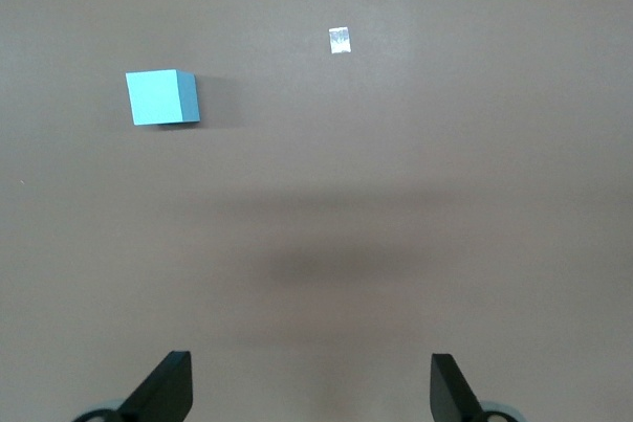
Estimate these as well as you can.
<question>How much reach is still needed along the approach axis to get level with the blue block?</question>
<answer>Roughly 0.323 meters.</answer>
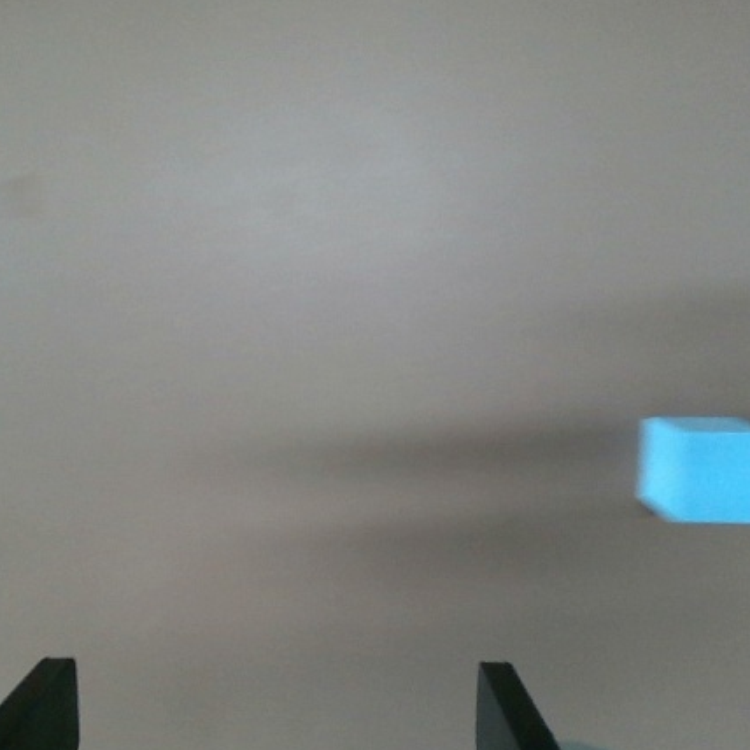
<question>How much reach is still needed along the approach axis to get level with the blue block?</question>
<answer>Roughly 0.271 meters.</answer>
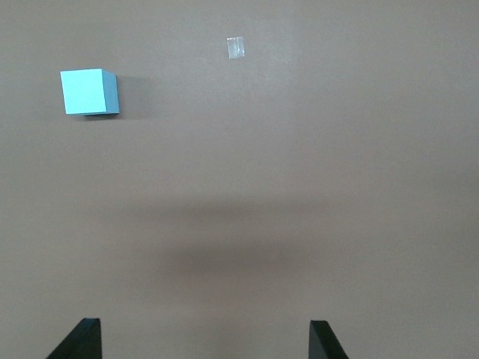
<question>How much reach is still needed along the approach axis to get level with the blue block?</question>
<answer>Roughly 0.351 meters.</answer>
